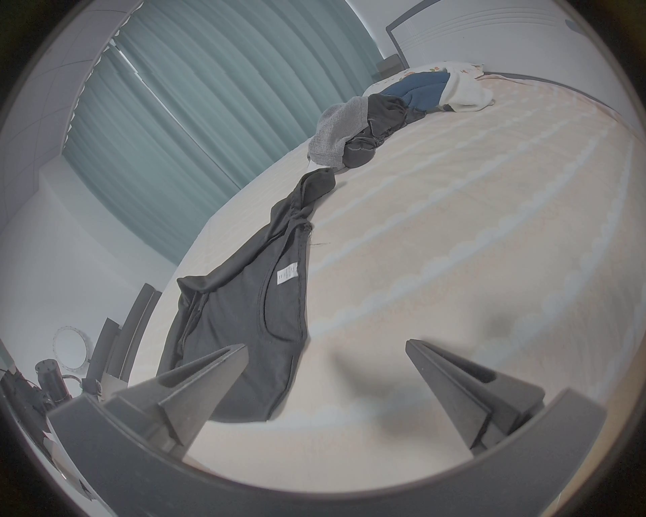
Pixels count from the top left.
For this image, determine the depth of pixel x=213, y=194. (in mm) 1479 mm
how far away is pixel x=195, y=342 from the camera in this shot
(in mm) 248 mm
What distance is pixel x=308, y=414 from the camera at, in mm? 105 mm
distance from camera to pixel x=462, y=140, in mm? 195 mm
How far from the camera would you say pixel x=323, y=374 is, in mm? 122 mm
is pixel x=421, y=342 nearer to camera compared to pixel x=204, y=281 yes
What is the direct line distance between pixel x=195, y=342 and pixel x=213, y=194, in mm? 1688 mm
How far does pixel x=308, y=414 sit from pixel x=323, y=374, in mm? 34 mm
